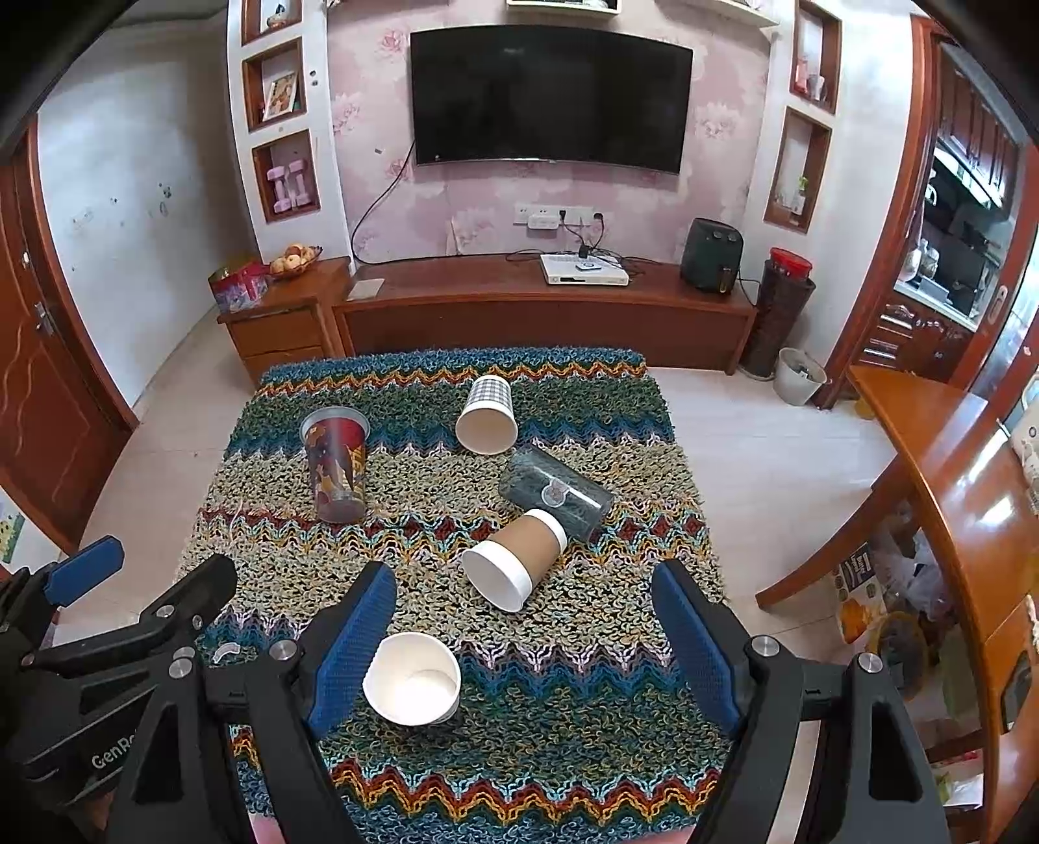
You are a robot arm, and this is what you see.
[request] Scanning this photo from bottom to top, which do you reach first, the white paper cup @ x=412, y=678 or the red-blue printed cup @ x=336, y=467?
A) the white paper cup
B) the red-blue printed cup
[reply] A)
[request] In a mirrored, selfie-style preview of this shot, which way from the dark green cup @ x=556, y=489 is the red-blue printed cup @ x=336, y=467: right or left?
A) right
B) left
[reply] A)
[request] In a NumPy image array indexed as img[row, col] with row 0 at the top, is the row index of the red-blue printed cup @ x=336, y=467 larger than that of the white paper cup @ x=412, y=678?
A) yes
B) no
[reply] B)
